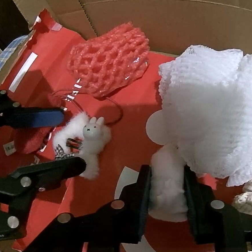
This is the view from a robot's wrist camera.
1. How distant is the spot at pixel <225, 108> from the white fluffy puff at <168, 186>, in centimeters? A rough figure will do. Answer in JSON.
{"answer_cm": 6}
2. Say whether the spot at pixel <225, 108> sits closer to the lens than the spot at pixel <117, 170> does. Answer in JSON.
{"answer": true}
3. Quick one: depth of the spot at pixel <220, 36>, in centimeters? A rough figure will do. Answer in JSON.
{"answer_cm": 11}
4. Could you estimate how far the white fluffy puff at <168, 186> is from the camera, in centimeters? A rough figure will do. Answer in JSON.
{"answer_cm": 10}
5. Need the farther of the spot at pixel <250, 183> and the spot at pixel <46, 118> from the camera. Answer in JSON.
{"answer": "spot at pixel <46, 118>"}
